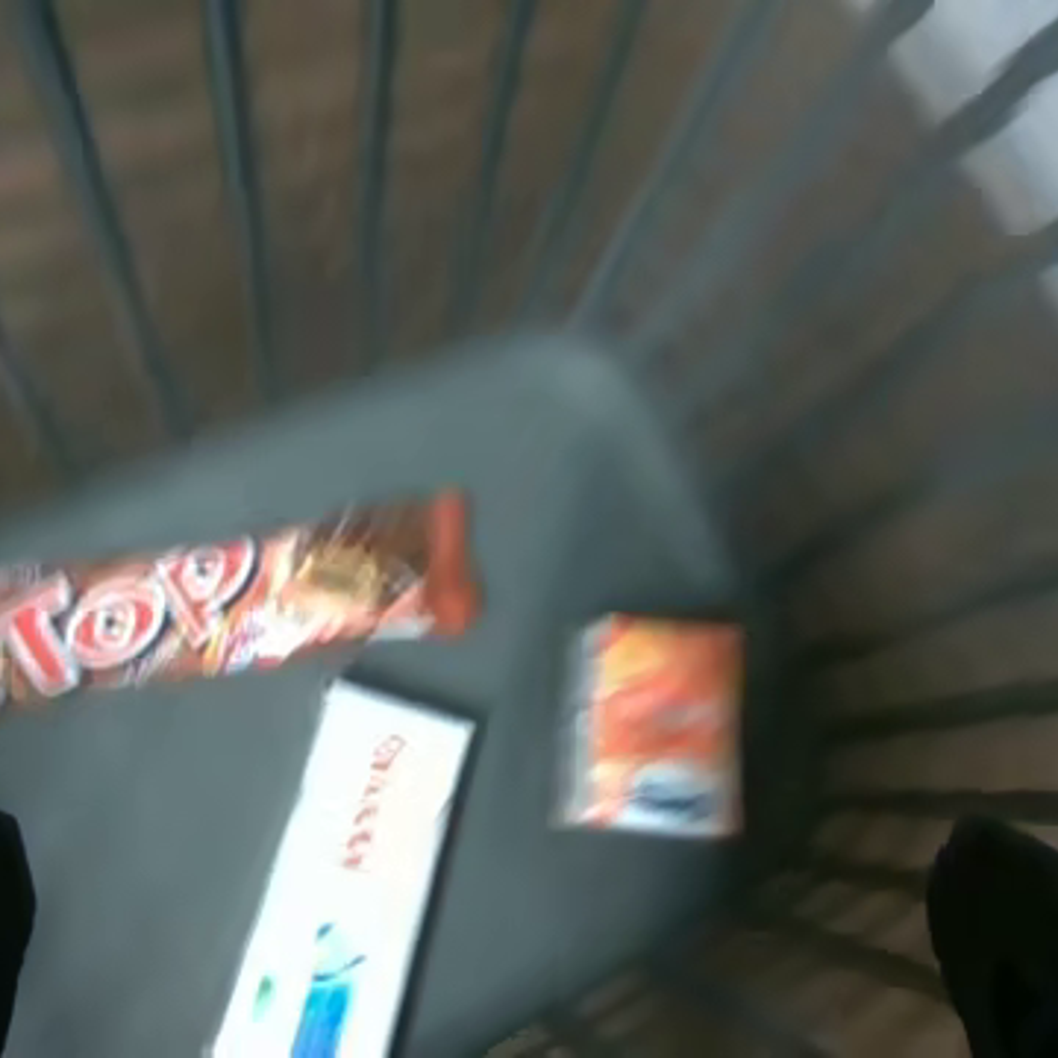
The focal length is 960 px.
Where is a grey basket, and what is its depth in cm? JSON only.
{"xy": [113, 177], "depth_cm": 21.6}
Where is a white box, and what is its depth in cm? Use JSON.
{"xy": [348, 868], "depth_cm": 31.2}
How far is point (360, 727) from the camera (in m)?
0.33
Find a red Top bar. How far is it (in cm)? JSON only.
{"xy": [216, 609], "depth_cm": 33.9}
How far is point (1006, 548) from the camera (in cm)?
25.8
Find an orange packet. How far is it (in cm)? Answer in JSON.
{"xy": [656, 721], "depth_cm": 33.2}
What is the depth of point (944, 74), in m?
0.22
